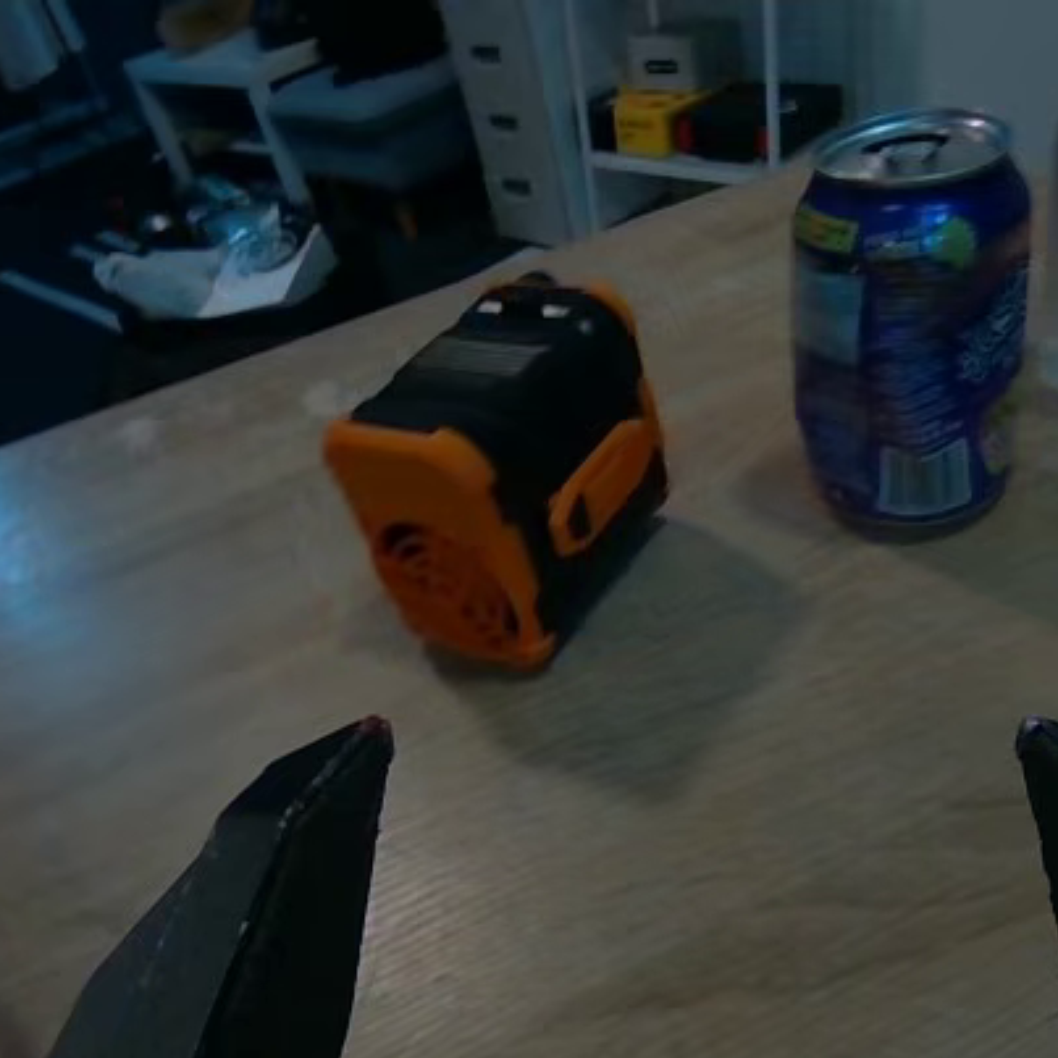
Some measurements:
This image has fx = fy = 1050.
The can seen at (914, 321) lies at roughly 25.1 cm from the camera.
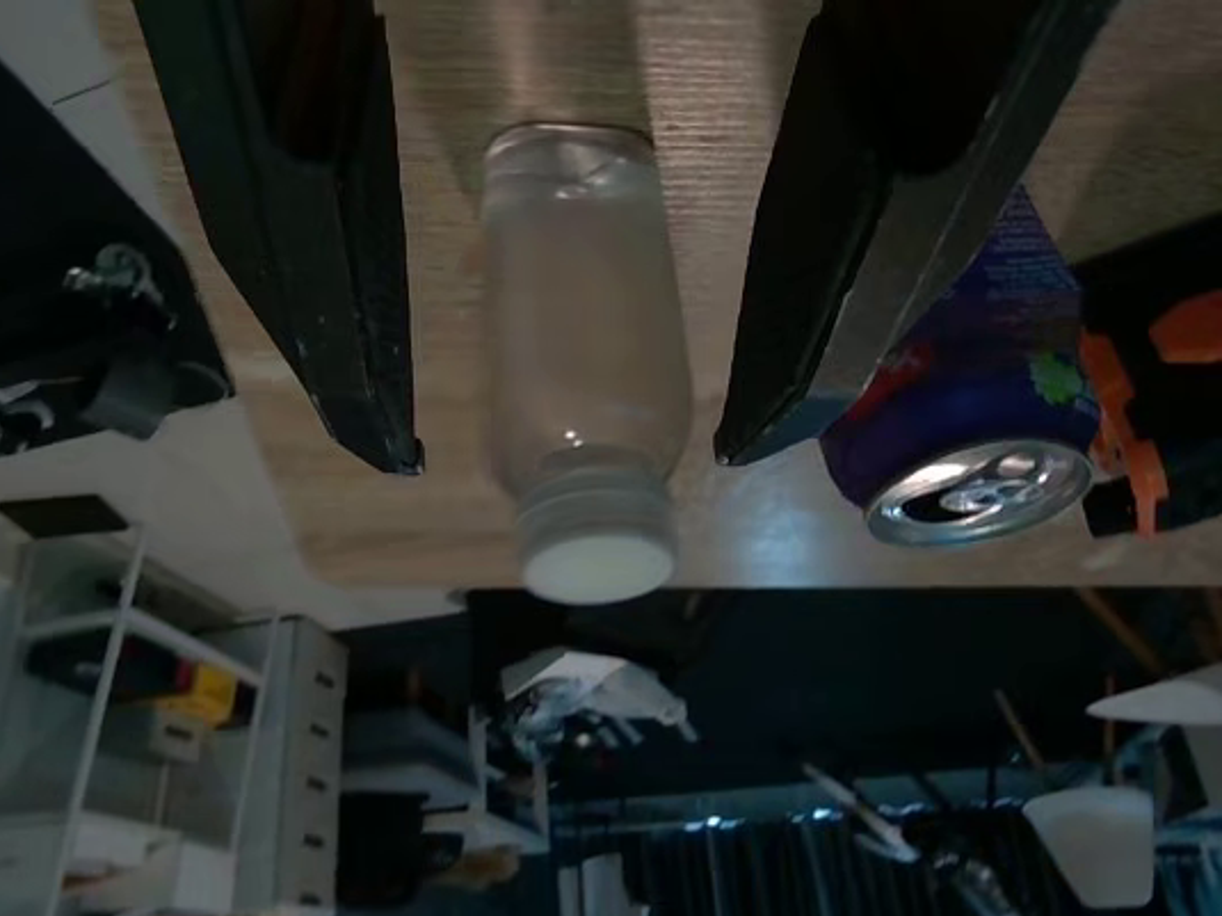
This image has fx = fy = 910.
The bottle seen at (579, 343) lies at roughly 16.8 cm from the camera.
